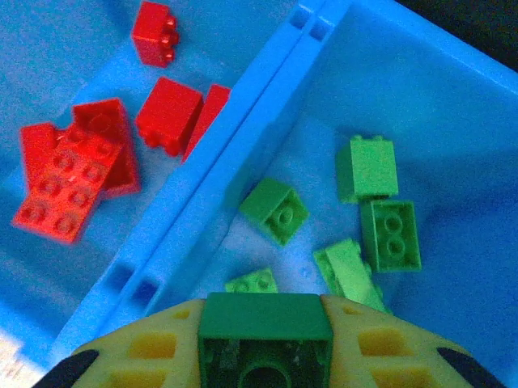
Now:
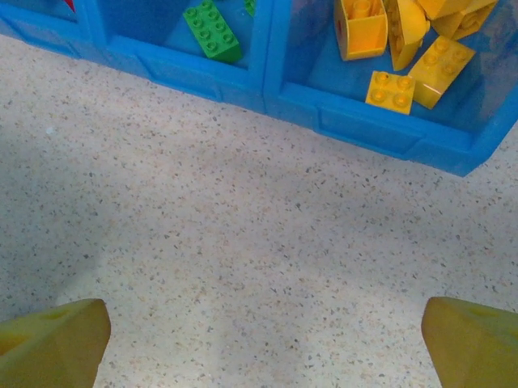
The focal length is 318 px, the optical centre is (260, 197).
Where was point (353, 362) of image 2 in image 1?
out of view
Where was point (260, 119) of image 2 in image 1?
out of view
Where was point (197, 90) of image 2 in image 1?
out of view
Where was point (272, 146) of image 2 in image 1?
out of view
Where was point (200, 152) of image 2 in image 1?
out of view
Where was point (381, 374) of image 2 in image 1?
out of view
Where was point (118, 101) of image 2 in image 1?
out of view
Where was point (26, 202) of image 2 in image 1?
out of view
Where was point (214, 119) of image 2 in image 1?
out of view
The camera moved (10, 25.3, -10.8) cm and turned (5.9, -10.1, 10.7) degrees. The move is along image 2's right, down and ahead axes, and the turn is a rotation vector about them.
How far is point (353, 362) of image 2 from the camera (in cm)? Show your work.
Match in image 1: out of view, so can't triangulate
Estimated depth ≈ 21.6 cm
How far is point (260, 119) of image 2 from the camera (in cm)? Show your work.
Match in image 1: out of view, so can't triangulate
Estimated depth ≈ 28.3 cm
